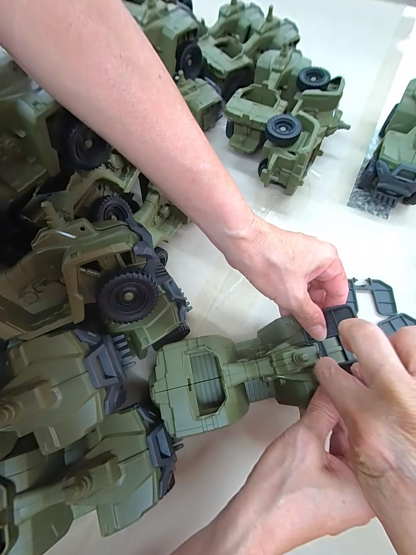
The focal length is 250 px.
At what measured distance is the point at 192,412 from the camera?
0.21 meters

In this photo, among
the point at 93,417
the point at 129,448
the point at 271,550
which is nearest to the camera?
the point at 271,550

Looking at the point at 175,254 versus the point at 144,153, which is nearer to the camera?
the point at 144,153

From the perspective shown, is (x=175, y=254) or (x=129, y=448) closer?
(x=129, y=448)

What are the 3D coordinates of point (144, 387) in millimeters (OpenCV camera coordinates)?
(-73, 127, 285)

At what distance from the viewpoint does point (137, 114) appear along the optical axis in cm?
14.1

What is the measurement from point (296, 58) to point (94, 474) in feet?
1.90

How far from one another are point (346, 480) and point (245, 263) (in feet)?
0.50

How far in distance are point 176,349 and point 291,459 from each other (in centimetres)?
12.1

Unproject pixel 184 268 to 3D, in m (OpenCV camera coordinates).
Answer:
(-0.032, -0.012, 0.340)

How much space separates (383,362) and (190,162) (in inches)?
6.19

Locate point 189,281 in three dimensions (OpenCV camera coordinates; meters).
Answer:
(-0.024, 0.005, 0.331)

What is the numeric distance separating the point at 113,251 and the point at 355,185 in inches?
14.68

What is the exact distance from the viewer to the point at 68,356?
7.11 inches

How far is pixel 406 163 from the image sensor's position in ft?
0.99

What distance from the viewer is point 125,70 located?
0.426 feet

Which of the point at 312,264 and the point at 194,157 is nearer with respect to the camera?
the point at 194,157

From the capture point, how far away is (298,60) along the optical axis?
389 mm

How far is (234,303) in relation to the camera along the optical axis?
31.8 cm

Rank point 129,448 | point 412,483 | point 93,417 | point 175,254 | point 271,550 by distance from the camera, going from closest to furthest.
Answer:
point 412,483 < point 271,550 < point 93,417 < point 129,448 < point 175,254

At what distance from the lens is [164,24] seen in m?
0.32

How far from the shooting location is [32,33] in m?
0.12

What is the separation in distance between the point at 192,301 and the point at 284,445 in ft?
0.61
